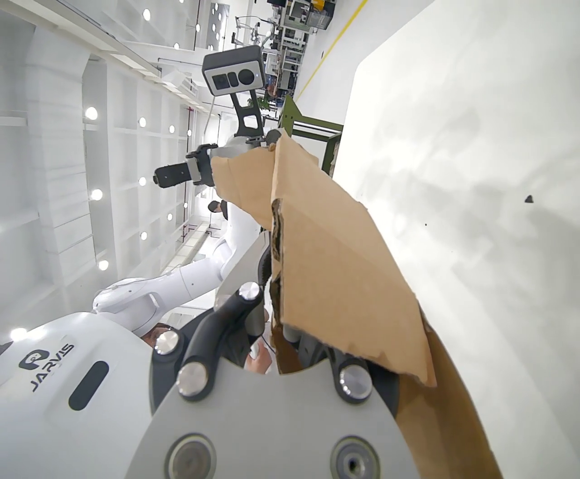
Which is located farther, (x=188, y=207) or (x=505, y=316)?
(x=188, y=207)

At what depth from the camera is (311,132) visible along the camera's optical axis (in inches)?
44.32

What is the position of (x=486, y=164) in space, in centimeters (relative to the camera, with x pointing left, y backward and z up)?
(-22.2, -22.2, 7.1)

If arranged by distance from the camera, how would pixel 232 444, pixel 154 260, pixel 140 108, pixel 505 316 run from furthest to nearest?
1. pixel 154 260
2. pixel 140 108
3. pixel 505 316
4. pixel 232 444

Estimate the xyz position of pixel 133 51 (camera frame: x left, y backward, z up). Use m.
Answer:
(2.700, -3.562, 3.158)

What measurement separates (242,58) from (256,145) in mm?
91

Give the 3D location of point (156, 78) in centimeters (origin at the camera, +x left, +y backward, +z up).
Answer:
(269.8, -432.6, 316.9)

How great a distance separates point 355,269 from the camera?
0.079m

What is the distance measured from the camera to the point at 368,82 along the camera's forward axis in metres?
0.507

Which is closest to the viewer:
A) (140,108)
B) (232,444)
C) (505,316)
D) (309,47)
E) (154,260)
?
(232,444)

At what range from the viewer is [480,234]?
223 mm

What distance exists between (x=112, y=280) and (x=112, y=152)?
2707 millimetres

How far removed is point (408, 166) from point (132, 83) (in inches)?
235.70

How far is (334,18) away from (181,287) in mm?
3356

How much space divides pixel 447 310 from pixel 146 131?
20.531ft

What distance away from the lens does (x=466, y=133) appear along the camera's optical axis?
24.9 cm

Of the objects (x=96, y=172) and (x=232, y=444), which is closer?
(x=232, y=444)

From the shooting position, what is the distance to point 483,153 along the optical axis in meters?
0.227

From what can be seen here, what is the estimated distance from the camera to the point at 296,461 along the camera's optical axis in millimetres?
43

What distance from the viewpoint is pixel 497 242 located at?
0.205m

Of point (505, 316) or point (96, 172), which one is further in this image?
point (96, 172)

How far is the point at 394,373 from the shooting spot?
6.5 centimetres

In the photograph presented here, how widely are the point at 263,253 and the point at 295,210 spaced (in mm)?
36
